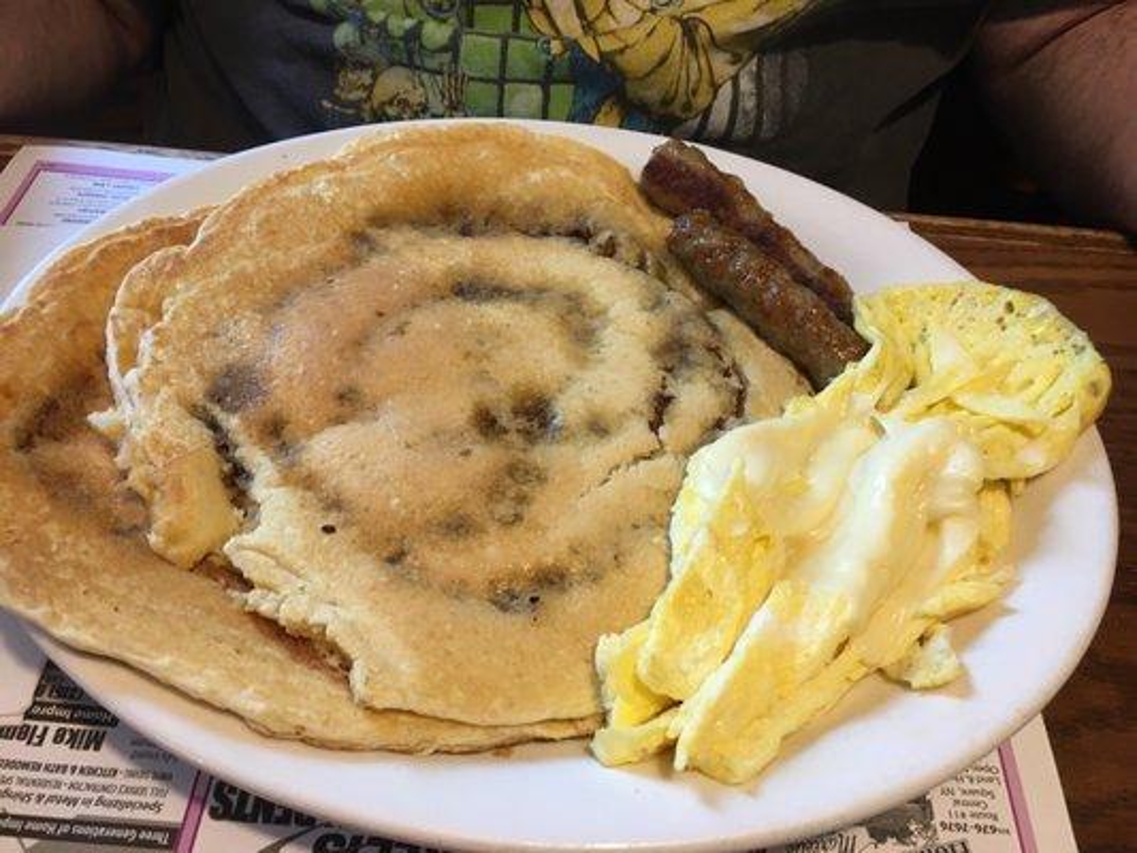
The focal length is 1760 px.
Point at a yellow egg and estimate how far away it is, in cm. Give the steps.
Location: (847, 527)
Opposite edges: (626, 762), (1057, 314)
Apparent span = √((1057 − 626)² + (762 − 314)²) = 622 px
Real span ≈ 15.9 cm
Distance = focal length × real span ÷ apparent span = 1760 × 15.9 ÷ 622 = 45.0 cm
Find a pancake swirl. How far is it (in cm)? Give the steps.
Location: (429, 414)
Opposite edges: (116, 306), (673, 491)
Apparent span = √((673 − 116)² + (491 − 306)²) = 587 px
Real span ≈ 15.7 cm
Distance = focal length × real span ÷ apparent span = 1760 × 15.7 ÷ 587 = 47.1 cm
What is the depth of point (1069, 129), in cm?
69.1
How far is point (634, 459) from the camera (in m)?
0.473
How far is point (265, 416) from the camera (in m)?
0.464
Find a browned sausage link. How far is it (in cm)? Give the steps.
Location: (741, 214)
Opposite edges: (651, 154), (852, 301)
Apparent span = √((852 − 651)² + (301 − 154)²) = 249 px
Real span ≈ 7.7 cm
Distance = focal length × real span ÷ apparent span = 1760 × 7.7 ÷ 249 = 54.4 cm
